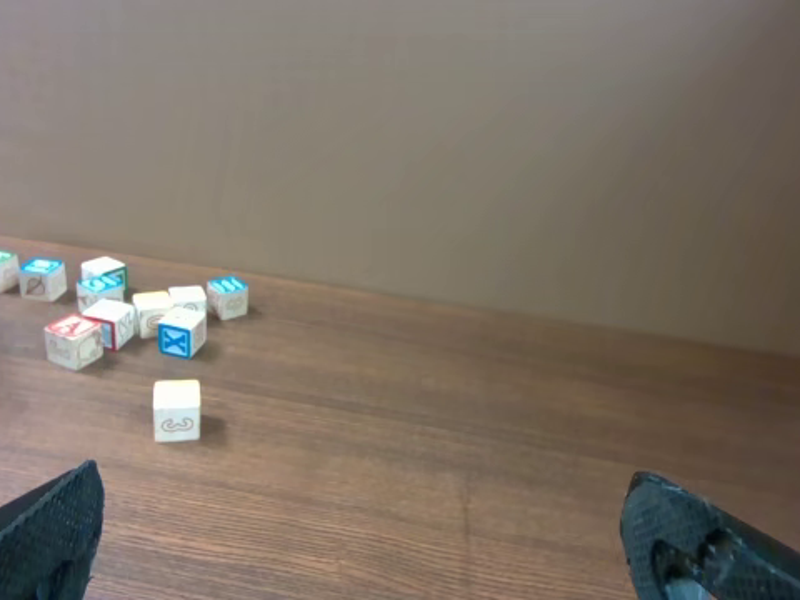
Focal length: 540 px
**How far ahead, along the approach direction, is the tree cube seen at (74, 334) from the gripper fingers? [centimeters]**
29.7 centimeters

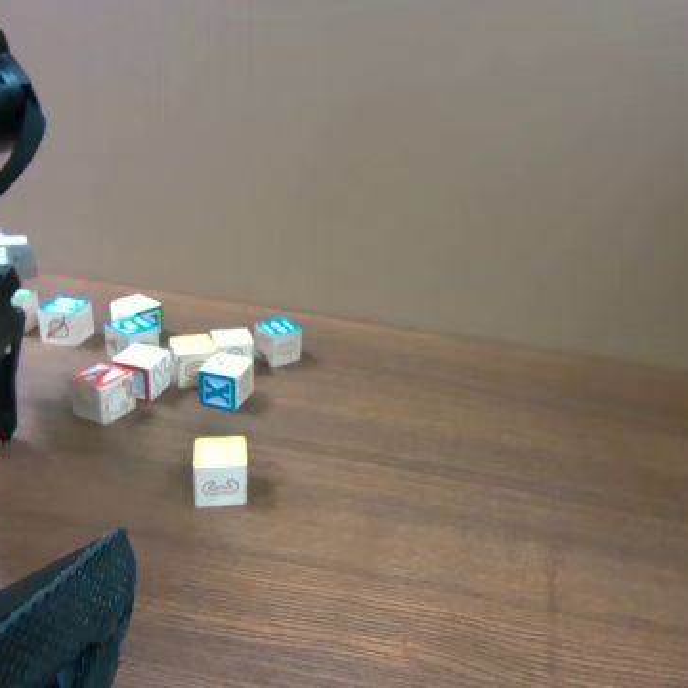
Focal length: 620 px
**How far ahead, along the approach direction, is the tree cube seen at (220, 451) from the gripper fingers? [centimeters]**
23.4 centimeters

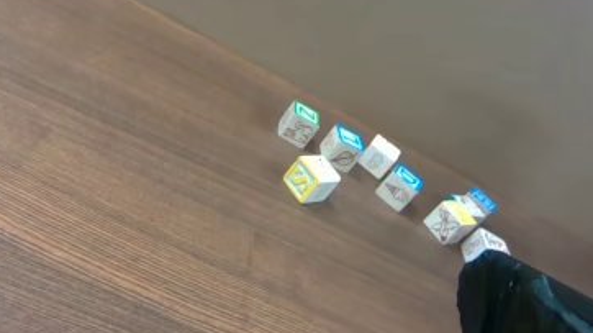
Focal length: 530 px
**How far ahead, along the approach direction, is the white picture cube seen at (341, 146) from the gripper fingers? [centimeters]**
36.8 centimeters

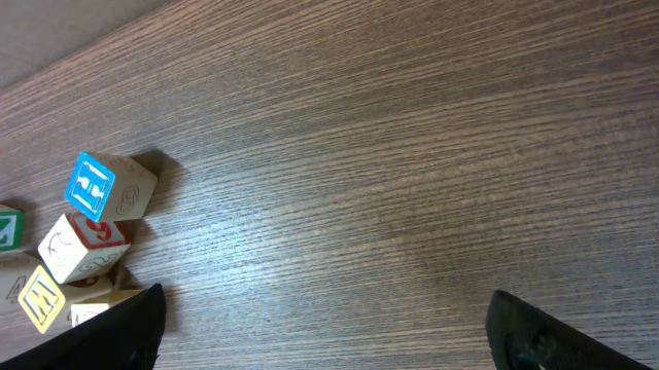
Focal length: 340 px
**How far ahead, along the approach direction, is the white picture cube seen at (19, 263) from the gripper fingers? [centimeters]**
10.7 centimeters

